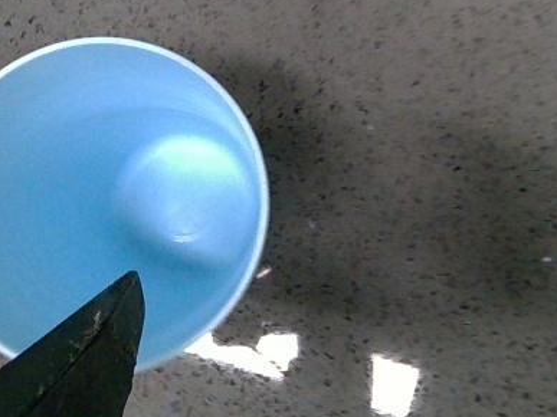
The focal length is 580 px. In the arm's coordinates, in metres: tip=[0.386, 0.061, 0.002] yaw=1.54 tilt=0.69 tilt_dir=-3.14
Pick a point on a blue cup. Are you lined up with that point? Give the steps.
Blue cup: pixel (163, 153)
Where the gripper would land, going straight down: (348, 271)
Offset right in the image ≈ -0.068 m
Offset up in the image ≈ 0.041 m
Image right, in the arm's axes = (cos(yaw), sin(yaw)) = (cos(1.54), sin(1.54)) = (0.031, 1.000)
Image up, in the arm's axes = (-sin(yaw), cos(yaw)) = (-1.000, 0.031)
Move = offset right * image right + offset up * image up = -0.068 * (0.031, 1.000) + 0.041 * (-1.000, 0.031) = (-0.043, -0.067) m
Target = tip + move = (0.386, 0.061) + (-0.043, -0.067) = (0.343, -0.006) m
Length of the move = sqrt((-0.043)^2 + (-0.067)^2) = 0.080 m
Lined up (within 0.02 m)? 0.080 >= 0.02, so no
